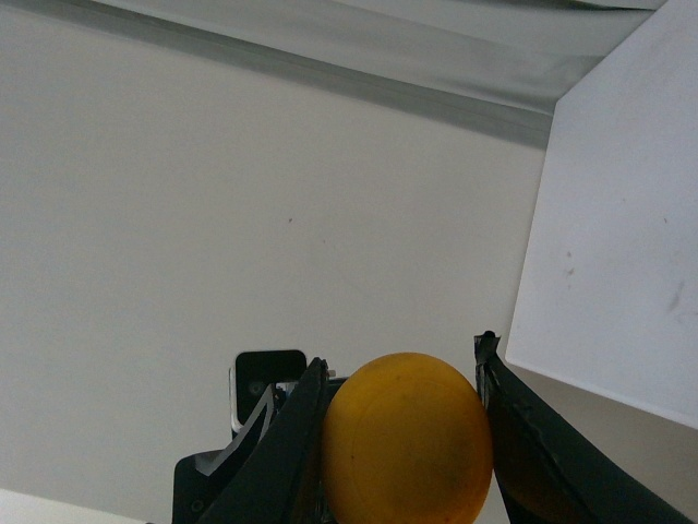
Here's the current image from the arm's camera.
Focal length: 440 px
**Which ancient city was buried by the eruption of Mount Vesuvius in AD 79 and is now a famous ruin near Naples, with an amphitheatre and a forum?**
Pompeii

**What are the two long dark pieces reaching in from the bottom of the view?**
They are the fingers of the gripper.

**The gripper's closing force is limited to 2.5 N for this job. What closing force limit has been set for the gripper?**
The gripper's closing force is limited to 2.5 N.

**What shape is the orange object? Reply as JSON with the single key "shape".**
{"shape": "round"}

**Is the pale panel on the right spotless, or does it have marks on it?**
Marked with a few smudges

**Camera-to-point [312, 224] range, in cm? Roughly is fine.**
~77 centimeters

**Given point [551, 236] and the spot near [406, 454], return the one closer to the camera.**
the spot near [406, 454]

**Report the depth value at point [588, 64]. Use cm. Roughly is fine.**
~65 centimeters

